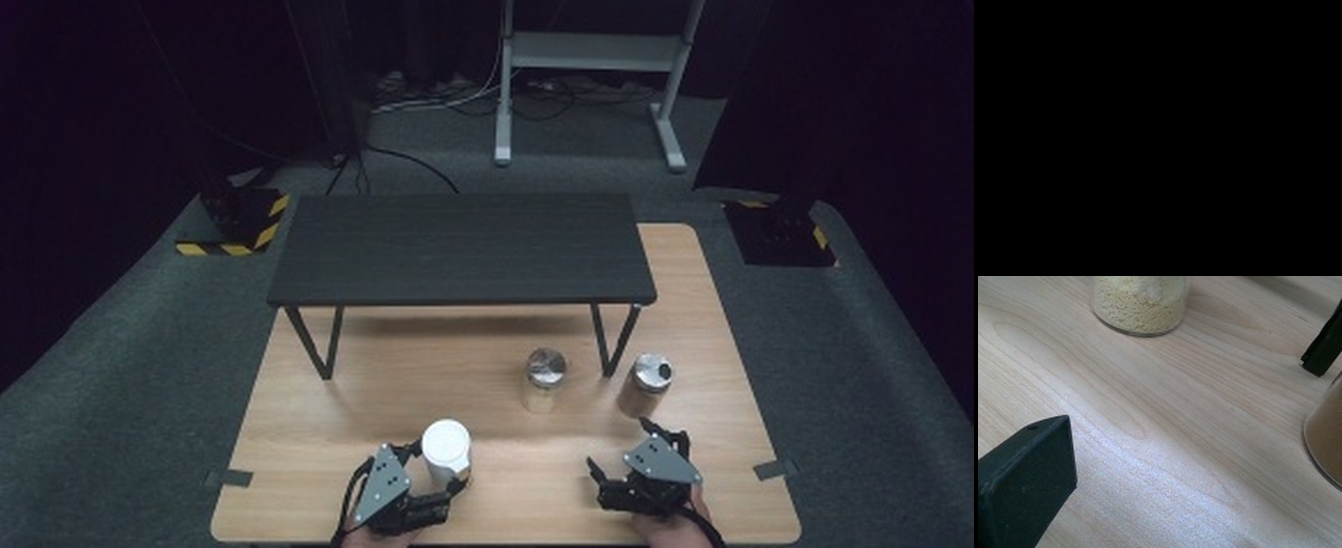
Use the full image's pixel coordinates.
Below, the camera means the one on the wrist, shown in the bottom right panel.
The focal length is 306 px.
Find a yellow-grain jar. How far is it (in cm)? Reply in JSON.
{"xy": [1141, 285], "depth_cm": 15.7}
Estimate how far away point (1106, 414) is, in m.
0.14
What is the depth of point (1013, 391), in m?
0.14
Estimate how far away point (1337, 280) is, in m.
0.31
